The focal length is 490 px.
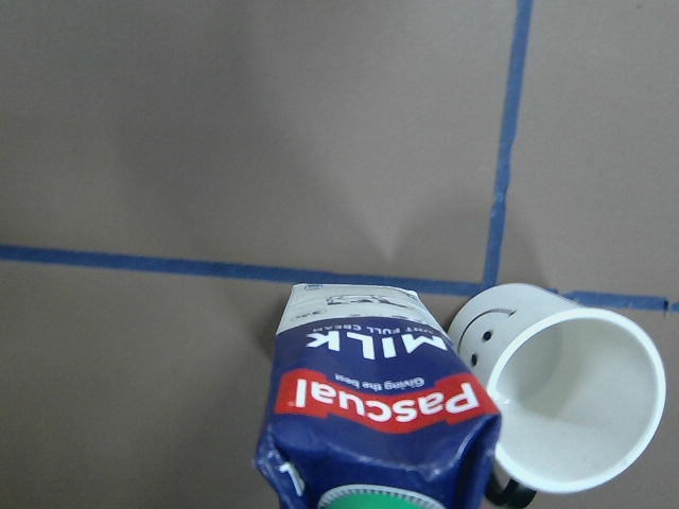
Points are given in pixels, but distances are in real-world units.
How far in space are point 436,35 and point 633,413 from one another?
0.24m

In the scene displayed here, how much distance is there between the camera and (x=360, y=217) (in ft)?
1.01

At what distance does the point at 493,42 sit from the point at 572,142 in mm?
80

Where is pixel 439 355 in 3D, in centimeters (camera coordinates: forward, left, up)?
(17.4, -3.5, -3.5)

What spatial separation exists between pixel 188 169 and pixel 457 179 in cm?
16.6

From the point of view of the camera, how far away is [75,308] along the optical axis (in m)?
0.30

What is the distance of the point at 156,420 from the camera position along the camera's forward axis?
12.48 inches

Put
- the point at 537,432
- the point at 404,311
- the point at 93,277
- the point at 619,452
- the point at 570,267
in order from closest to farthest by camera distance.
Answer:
the point at 404,311, the point at 619,452, the point at 537,432, the point at 93,277, the point at 570,267

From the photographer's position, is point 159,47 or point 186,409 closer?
point 159,47

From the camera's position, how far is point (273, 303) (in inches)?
12.31

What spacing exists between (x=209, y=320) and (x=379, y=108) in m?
0.17

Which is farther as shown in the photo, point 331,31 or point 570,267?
point 570,267

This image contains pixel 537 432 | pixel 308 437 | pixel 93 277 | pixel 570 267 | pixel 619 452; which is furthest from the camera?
pixel 570 267

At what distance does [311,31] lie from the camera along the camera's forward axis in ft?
0.95

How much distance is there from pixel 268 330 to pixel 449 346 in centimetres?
15.6

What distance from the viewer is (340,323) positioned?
0.20m

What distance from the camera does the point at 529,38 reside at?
0.30 metres

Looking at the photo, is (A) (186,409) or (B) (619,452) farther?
(A) (186,409)

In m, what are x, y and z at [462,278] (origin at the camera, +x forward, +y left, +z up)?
(0.320, -0.079, -0.014)

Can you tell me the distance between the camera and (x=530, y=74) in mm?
304

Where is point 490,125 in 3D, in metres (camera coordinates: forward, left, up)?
(0.307, -0.094, 0.082)

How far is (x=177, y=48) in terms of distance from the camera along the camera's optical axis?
11.26 inches

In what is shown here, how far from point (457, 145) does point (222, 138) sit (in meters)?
0.14
